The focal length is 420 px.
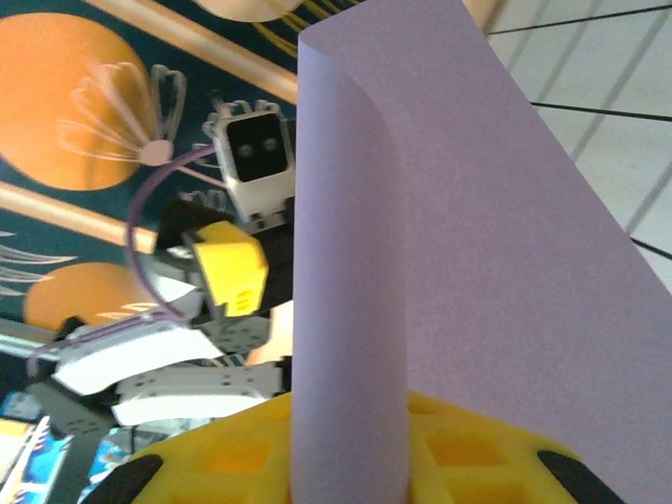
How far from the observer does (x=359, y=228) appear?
60mm

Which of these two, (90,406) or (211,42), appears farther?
(211,42)

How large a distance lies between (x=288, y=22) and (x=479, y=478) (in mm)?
725

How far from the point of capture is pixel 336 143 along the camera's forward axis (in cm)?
6.3

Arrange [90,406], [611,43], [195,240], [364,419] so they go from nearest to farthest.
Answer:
[364,419] < [195,240] < [611,43] < [90,406]

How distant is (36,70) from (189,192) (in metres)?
0.273

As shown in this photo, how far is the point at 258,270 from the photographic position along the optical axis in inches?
8.30

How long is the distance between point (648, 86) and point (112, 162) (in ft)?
2.353

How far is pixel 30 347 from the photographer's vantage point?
76.4cm

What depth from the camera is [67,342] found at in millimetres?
458

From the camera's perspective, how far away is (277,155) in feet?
0.956

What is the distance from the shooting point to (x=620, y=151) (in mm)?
371

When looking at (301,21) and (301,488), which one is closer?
(301,488)

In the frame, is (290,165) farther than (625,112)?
No

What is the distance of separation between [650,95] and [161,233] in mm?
437

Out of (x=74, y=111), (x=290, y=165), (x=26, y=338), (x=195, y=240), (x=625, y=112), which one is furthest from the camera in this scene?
(x=26, y=338)

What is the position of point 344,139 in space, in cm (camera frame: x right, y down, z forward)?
(0.1, -1.8, 6.3)

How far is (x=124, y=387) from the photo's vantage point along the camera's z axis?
469 mm

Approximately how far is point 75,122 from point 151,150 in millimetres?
116

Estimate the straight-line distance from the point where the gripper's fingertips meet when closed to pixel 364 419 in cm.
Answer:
4.1

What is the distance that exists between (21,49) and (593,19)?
2.478 feet

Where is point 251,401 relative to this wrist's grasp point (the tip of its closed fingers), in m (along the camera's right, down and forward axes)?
(-0.101, 0.137, 0.395)

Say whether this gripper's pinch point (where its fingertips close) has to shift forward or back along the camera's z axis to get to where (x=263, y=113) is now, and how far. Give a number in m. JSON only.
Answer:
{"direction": "forward", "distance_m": 0.189}

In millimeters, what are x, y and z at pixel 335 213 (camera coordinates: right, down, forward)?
(0, -6, 61)

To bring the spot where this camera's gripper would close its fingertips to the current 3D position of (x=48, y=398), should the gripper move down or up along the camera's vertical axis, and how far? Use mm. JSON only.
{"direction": "down", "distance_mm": 117}

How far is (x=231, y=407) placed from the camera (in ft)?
1.592

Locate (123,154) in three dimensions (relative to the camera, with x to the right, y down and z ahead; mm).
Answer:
(-349, -167, 677)
